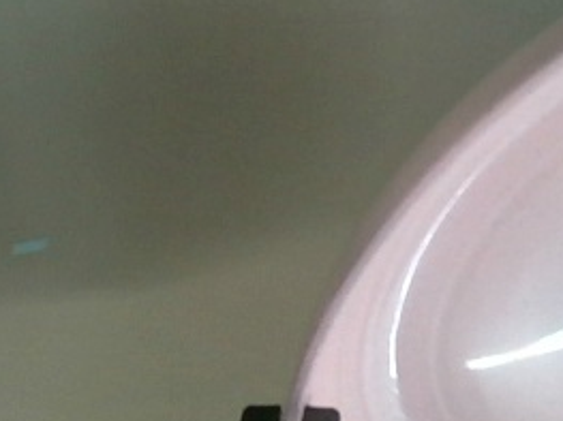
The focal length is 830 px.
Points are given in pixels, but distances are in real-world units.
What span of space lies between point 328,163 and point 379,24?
0.075 m

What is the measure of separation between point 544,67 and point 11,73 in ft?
0.929

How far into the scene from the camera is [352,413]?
0.173 meters

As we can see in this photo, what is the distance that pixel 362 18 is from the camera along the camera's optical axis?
37.7cm

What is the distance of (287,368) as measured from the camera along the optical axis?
480 mm

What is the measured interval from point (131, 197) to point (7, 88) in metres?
0.077

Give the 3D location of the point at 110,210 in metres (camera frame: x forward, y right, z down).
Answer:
(0.407, -0.082, 0.000)

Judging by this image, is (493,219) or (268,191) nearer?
(493,219)

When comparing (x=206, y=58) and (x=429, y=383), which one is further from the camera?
(x=206, y=58)

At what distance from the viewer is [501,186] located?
6.16 inches

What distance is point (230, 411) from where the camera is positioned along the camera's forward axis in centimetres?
48.8

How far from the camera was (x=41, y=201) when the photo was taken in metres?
0.398

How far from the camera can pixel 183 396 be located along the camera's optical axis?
47.6cm

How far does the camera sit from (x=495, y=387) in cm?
18.6

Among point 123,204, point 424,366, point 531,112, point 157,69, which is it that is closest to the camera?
point 531,112

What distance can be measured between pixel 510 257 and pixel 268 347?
31.4cm

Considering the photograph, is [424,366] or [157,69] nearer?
[424,366]

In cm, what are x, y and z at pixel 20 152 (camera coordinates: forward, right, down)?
(38.4, -11.8, -2.7)

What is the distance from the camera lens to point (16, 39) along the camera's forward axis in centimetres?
35.7

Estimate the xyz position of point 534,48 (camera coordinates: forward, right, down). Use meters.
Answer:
(0.139, 0.044, -0.028)

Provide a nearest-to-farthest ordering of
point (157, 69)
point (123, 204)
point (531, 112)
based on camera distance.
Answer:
point (531, 112)
point (157, 69)
point (123, 204)

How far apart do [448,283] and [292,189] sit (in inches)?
10.06

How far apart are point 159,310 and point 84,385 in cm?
6.2
